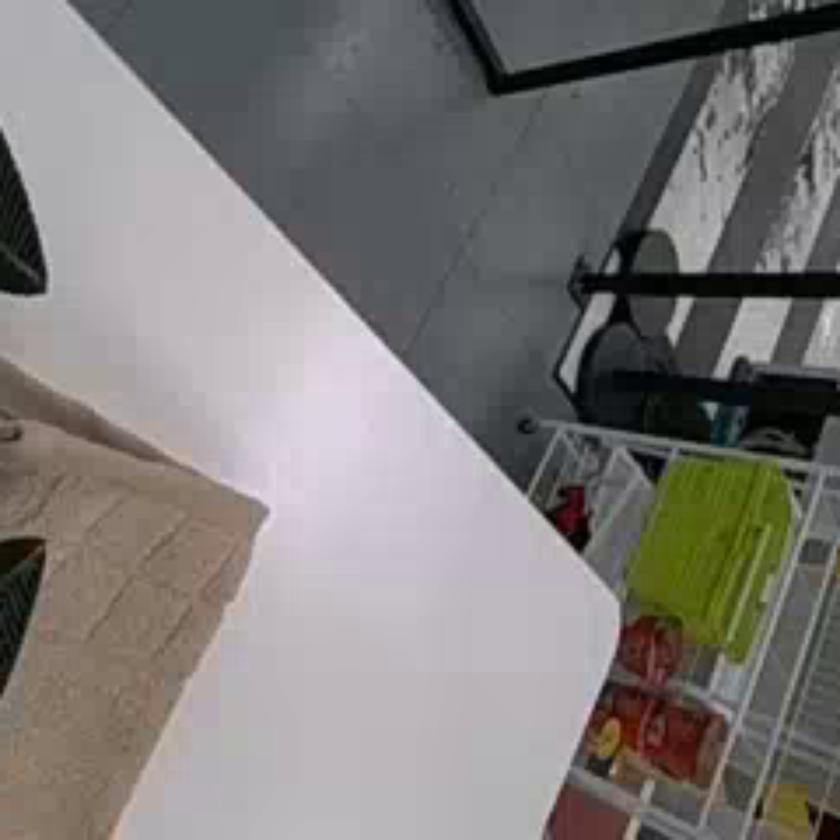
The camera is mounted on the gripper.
> Is the lime-green plastic bin's width bigger than 1 ft? Reply YES or NO.
NO
> Give the depth of the lime-green plastic bin relative to the camera. Report lengths in feet. Just the number.
4.6
